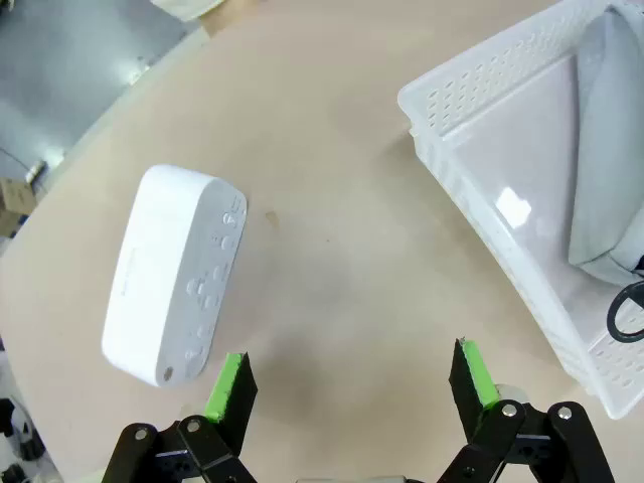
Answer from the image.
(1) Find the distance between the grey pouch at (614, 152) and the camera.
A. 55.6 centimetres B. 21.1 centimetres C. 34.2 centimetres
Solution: B. 21.1 centimetres
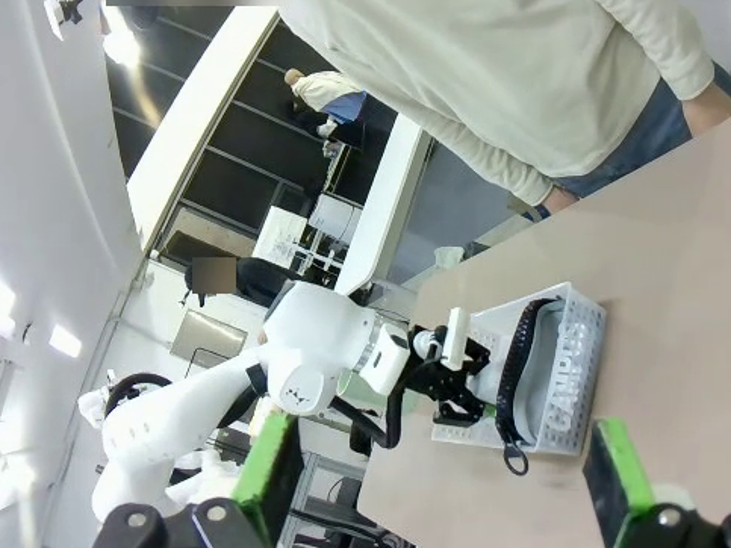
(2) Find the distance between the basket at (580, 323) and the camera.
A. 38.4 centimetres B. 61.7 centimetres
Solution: B. 61.7 centimetres
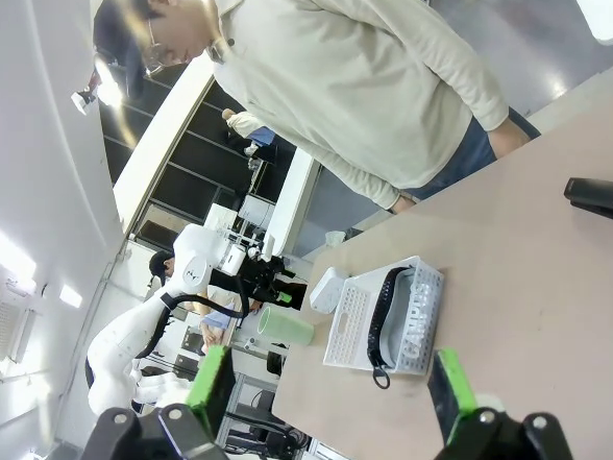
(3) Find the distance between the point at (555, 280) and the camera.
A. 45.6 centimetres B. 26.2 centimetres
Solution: A. 45.6 centimetres
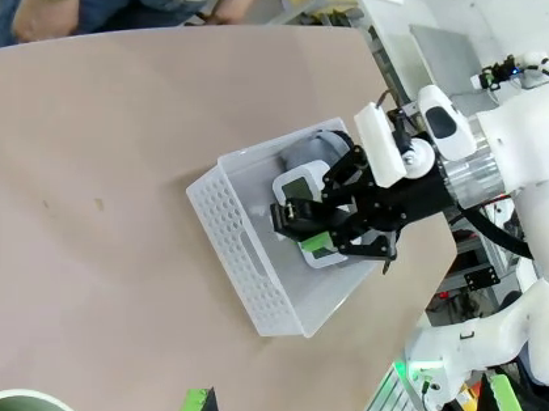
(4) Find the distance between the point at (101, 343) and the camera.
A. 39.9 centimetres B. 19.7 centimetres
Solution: A. 39.9 centimetres
